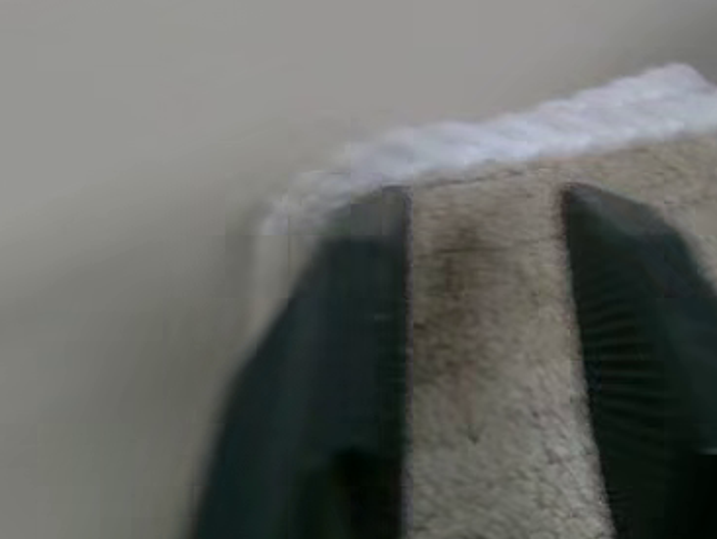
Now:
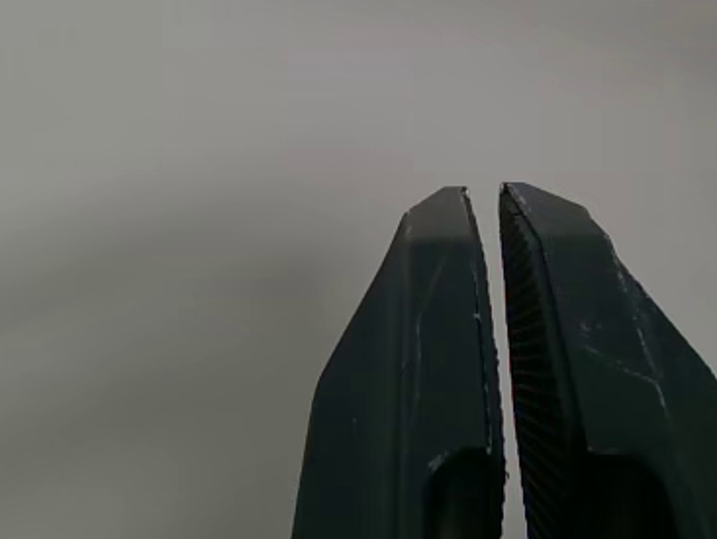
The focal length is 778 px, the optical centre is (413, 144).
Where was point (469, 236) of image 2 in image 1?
on the gripper
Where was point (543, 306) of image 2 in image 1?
on the gripper
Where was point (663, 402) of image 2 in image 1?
on the gripper
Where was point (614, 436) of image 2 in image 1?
on the gripper
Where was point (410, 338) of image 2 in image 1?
on the gripper
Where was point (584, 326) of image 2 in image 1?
on the gripper
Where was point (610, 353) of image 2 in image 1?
on the gripper
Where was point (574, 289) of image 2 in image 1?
on the gripper
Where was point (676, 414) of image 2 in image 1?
on the gripper
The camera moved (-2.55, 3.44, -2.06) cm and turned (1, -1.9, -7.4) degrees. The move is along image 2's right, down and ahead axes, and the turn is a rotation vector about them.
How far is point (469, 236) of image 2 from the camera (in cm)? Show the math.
In image 1: it moves with the camera, so can't triangulate
Depth ≈ 8.2 cm
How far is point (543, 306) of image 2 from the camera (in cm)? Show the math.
In image 1: it moves with the camera, so can't triangulate
Depth ≈ 7.0 cm
